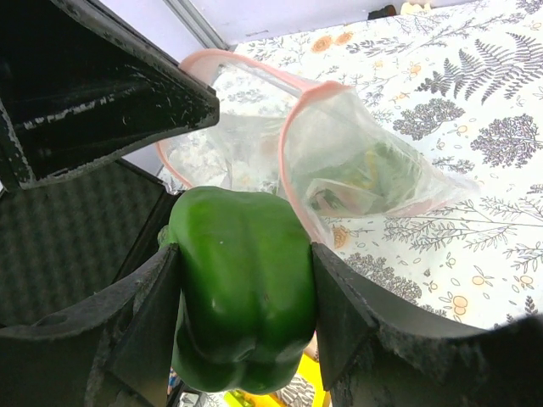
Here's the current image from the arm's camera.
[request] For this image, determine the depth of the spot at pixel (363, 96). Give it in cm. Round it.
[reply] Close to 51 centimetres.
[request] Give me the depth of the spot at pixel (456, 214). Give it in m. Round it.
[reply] Looks like 0.36 metres.
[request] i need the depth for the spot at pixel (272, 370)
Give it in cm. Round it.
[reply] 13 centimetres from the camera.
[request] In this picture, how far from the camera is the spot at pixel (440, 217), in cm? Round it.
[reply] It's about 37 centimetres away.
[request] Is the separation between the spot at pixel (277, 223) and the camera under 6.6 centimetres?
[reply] no
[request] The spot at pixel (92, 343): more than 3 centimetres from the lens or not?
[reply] yes
